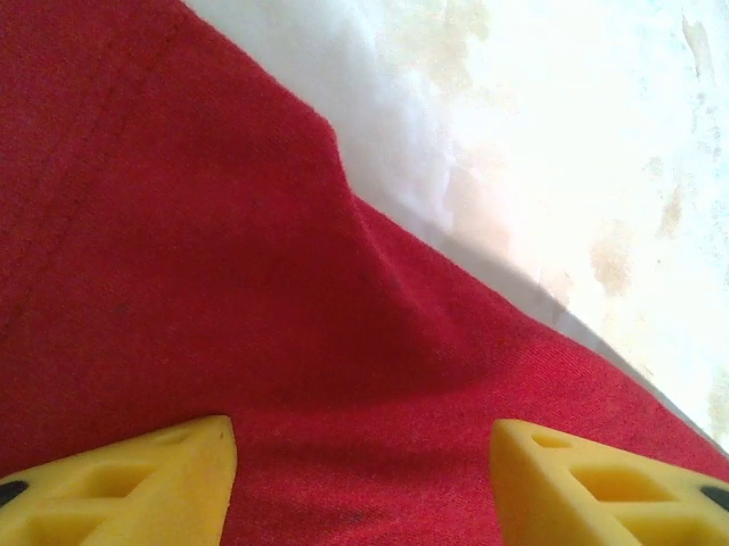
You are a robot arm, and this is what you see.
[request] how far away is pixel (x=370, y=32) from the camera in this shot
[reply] 12.1 cm.
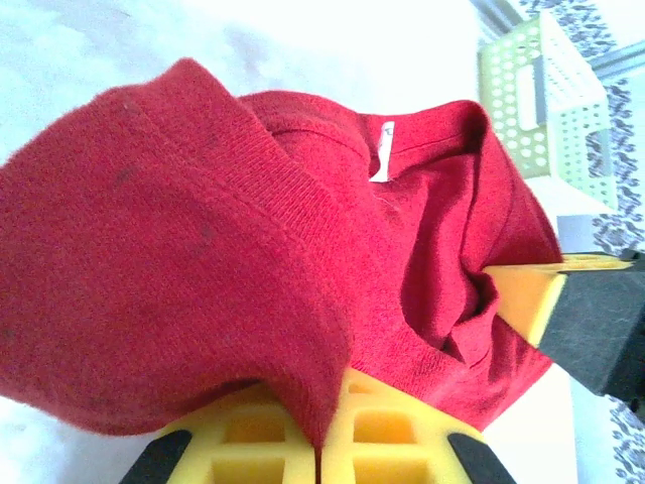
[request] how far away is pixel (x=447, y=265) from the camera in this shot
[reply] 18.0 cm.
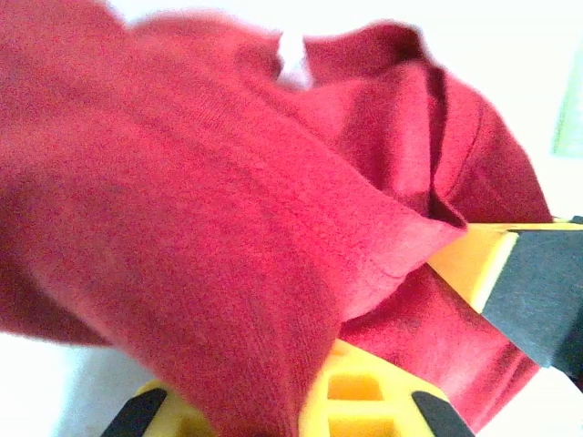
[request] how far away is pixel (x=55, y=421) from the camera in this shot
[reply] 12.3 cm.
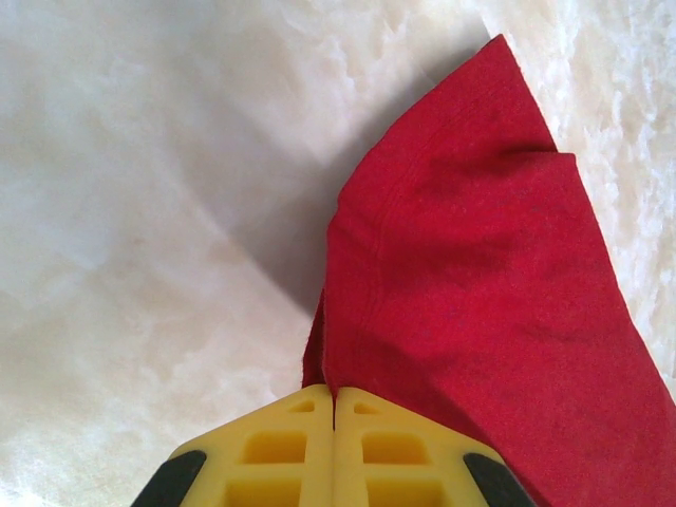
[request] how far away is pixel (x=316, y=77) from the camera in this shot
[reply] 16.3 cm.
